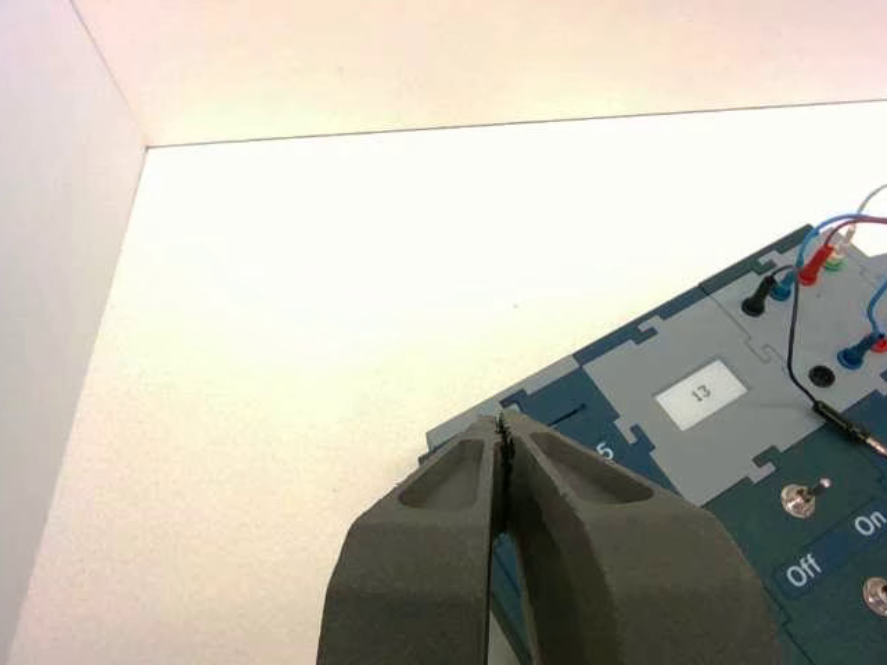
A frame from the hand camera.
Operator: Where would the small display be in the camera's coordinate system (x forward, y right, z up)? Give x, y, z in mm.
Robot: (348, 147, -30)
